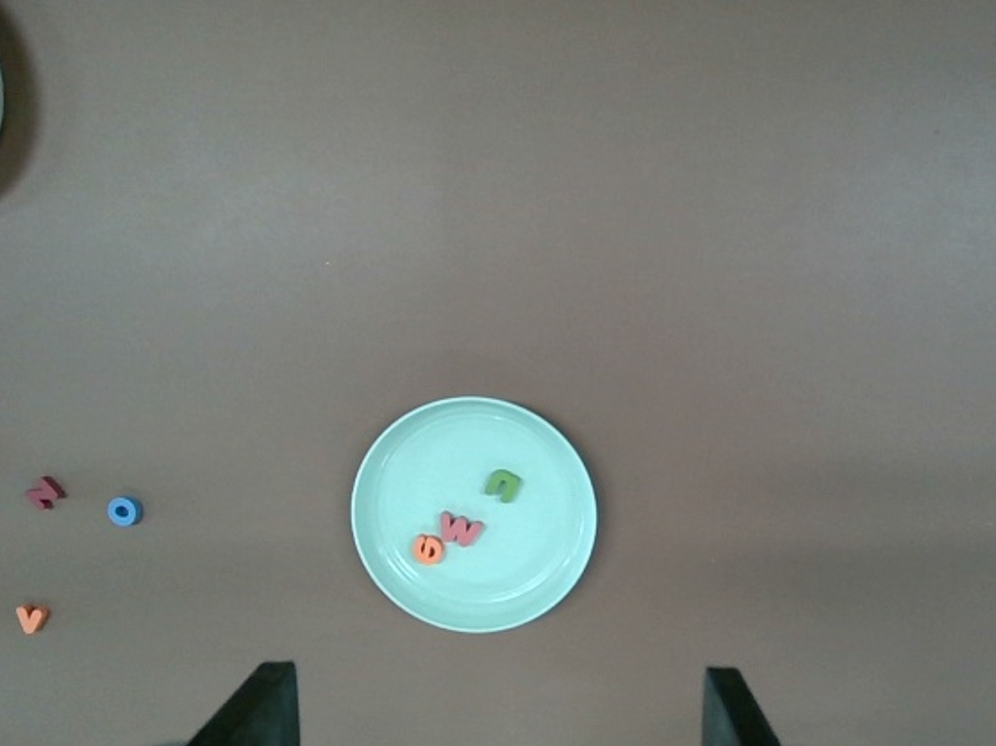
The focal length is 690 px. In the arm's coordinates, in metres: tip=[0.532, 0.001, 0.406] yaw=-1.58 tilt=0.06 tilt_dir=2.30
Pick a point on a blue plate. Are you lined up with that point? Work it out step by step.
Blue plate: pixel (431, 463)
Where the gripper would land: (554, 431)
Error right in the picture ≈ -0.103 m
Error up in the picture ≈ -0.029 m
Picture right, in the arm's axes = (cos(yaw), sin(yaw)) = (cos(-1.58), sin(-1.58)) = (-0.009, -1.000)
Picture up, in the arm's axes = (-sin(yaw), cos(yaw)) = (1.000, -0.009)
Move = error right · picture right + error up · picture up = -0.103 · (-0.009, -1.000) + (-0.029) · (1.000, -0.009) = (-0.028, 0.103) m
Target = tip + move = (0.532, 0.001) + (-0.028, 0.103) = (0.504, 0.104) m
Length of the move = √((-0.028)² + 0.103²) = 0.107 m
Lined up (within 0.02 m)? 0.107 ≥ 0.02, so no
